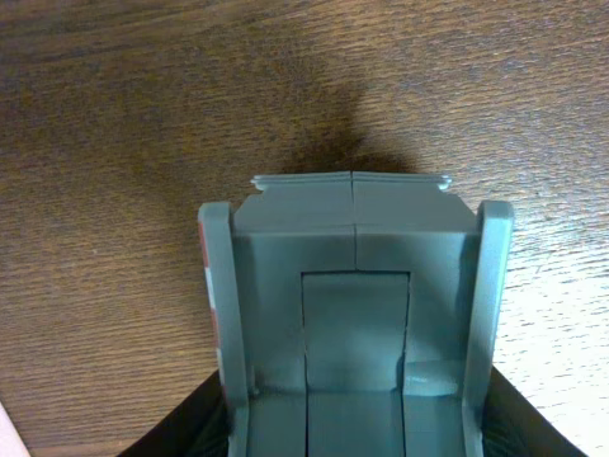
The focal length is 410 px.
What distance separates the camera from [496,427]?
0.07m

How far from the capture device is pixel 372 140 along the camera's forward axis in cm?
11.9

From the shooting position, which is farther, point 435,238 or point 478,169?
point 478,169

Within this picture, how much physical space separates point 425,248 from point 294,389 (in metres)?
0.04

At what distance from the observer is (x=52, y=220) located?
0.14m

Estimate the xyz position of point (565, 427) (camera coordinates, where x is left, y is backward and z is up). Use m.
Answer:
(-0.102, -0.151, -0.078)

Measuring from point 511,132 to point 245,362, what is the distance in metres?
0.10

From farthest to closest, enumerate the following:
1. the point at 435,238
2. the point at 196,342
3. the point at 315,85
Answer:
the point at 196,342
the point at 315,85
the point at 435,238

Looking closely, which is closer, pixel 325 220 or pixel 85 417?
pixel 325 220

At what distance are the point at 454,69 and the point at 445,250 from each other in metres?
0.07

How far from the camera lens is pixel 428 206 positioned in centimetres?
7.4

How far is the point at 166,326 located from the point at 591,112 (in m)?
0.15

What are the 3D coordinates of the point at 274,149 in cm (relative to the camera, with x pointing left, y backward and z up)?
(0.8, -12.3, 2.3)

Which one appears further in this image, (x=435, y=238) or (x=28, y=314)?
(x=28, y=314)

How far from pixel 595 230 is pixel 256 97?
0.371 feet

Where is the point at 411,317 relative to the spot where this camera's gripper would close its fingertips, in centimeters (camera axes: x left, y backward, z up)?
(-1.0, 2.6, 1.9)

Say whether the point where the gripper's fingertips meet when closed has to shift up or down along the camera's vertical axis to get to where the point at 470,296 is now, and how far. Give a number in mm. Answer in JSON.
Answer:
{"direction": "up", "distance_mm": 23}

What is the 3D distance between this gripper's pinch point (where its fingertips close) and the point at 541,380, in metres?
0.10

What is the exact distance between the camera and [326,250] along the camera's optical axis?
0.215 ft

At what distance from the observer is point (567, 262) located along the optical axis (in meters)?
0.13

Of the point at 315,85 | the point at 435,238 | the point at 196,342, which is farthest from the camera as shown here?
the point at 196,342

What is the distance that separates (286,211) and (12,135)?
3.98 inches

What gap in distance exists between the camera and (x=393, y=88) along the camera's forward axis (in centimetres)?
11.4

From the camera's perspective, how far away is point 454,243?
64 millimetres

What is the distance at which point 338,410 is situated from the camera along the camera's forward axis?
7.4 centimetres

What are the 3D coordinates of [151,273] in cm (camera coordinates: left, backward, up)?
(5.0, -14.0, -1.5)

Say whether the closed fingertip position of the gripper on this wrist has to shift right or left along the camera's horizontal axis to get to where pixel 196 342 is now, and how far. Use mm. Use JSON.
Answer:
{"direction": "left", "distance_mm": 46}
